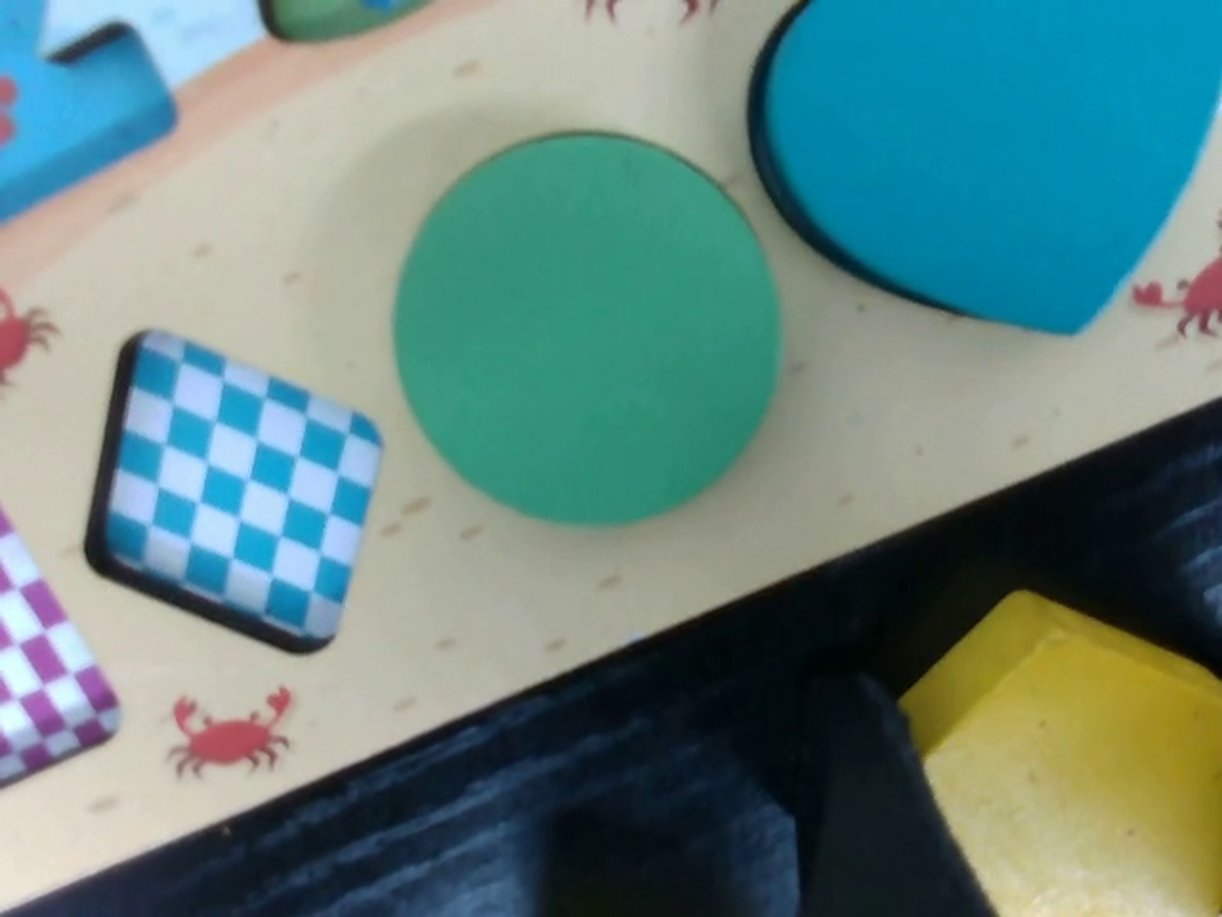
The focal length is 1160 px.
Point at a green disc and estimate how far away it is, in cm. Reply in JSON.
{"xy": [587, 325], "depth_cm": 9.8}
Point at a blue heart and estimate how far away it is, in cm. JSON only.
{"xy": [993, 134], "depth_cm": 9.5}
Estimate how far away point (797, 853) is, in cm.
12.2
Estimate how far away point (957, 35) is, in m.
0.095
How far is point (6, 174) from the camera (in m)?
0.102
